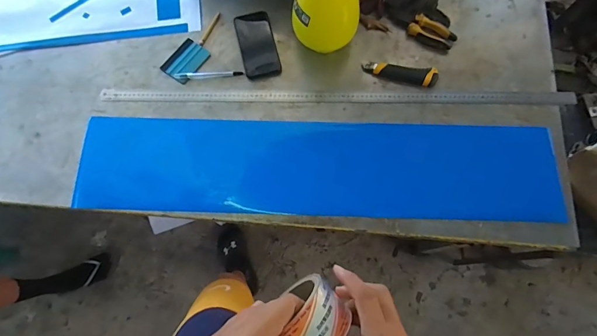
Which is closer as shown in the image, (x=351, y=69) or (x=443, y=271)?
(x=351, y=69)

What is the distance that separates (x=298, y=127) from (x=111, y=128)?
0.396 meters

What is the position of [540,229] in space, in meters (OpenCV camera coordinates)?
(0.458, 0.117, 0.680)

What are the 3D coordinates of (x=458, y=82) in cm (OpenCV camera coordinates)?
(34.6, -18.5, 77.8)

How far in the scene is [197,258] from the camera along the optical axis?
1.387 meters

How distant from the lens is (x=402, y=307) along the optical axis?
1.328m

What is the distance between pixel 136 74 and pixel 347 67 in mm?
472

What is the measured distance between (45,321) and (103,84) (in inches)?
40.56

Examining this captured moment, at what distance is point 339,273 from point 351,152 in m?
0.463

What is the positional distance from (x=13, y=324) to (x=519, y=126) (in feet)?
5.660

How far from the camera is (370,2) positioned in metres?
0.833

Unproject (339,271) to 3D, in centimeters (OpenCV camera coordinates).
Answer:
(4.4, 11.1, 38.6)

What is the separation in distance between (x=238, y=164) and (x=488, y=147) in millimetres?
541

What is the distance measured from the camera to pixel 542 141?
73.6cm

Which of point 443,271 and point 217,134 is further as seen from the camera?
point 443,271

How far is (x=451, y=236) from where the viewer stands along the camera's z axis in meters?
0.689

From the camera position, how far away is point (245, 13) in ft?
2.800

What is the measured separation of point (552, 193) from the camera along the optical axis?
0.710m

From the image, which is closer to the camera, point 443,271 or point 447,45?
point 447,45

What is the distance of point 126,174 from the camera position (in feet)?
2.478

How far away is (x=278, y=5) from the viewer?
854 millimetres
